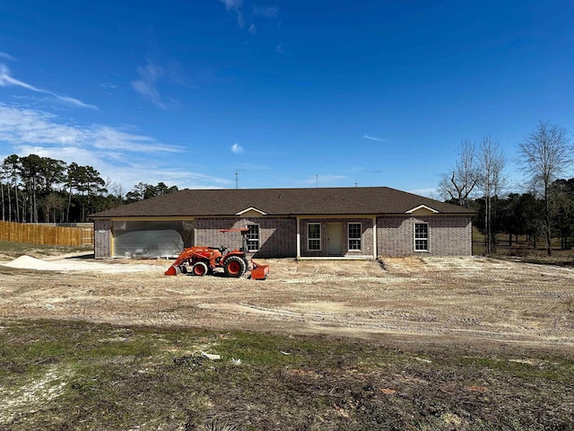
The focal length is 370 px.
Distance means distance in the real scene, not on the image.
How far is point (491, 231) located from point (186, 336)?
3479 cm

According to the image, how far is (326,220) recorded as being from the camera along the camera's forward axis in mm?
22531

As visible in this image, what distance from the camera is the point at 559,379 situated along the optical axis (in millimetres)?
4812

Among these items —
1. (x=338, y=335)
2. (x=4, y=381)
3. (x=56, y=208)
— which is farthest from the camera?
(x=56, y=208)

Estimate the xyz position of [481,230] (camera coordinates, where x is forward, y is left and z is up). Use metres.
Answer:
(41.62, -21.74, -1.66)

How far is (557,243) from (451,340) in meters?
42.4

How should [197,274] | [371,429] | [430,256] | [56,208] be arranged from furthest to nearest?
[56,208] → [430,256] → [197,274] → [371,429]

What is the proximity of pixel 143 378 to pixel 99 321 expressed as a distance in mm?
3943

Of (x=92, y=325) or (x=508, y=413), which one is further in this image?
(x=92, y=325)

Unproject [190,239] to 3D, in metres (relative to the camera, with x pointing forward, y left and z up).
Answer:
(23.36, 6.06, -1.49)

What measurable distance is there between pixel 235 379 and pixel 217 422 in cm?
107

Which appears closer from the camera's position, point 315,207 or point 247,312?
point 247,312

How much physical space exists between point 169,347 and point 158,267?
13.3m

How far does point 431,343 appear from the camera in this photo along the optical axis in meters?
6.67

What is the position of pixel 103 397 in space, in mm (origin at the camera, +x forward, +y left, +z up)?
(4117, 2031, -2011)

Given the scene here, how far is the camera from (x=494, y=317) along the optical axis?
855cm

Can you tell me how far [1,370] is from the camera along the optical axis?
4.87m

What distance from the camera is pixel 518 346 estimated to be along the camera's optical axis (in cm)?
652

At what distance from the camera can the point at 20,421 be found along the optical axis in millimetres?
3586

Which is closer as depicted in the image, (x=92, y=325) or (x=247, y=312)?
(x=92, y=325)

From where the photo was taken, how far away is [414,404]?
4059 mm

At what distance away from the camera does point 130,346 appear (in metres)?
6.00

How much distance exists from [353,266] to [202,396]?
1524 cm
